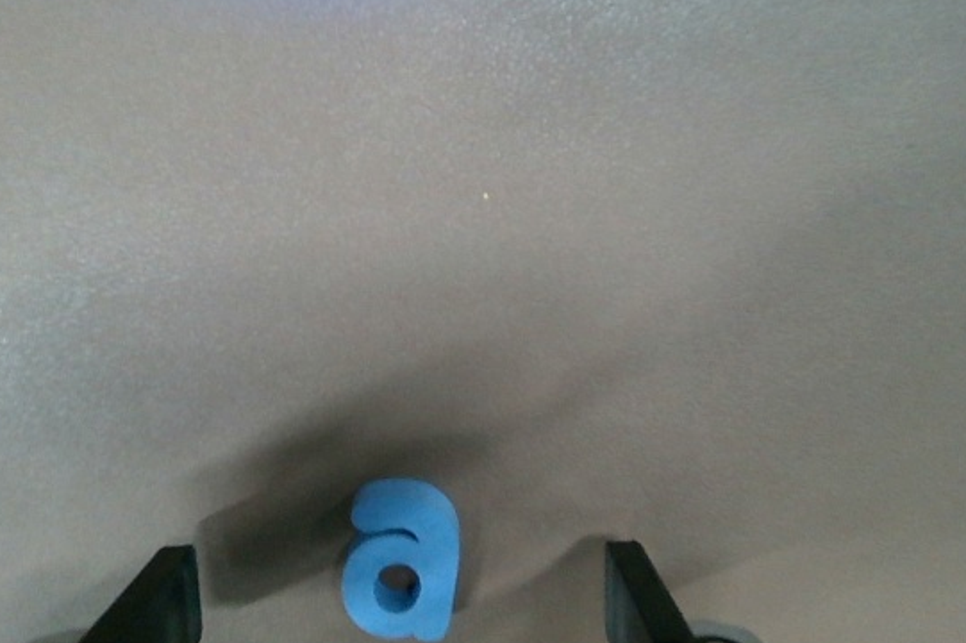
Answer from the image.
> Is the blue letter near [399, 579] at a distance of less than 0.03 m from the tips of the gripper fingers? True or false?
True.
